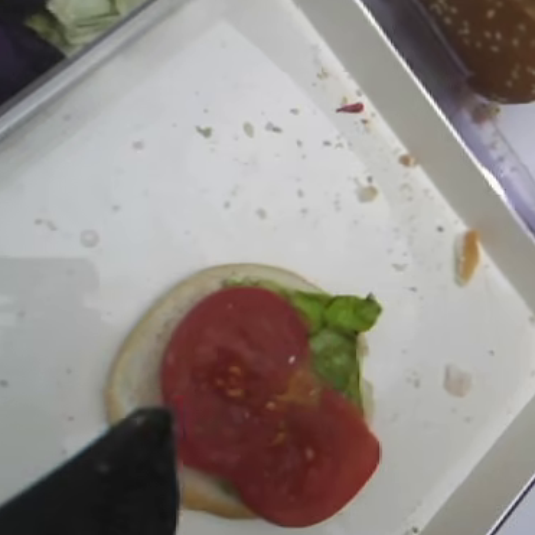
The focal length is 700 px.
Tell me whether the tomato slice at 260,423 is left or right of the end effector.
Looks like left.
What forward distance along the tool axis separates the fingertips from the tomato slice at 260,423?
About 3.8 inches.
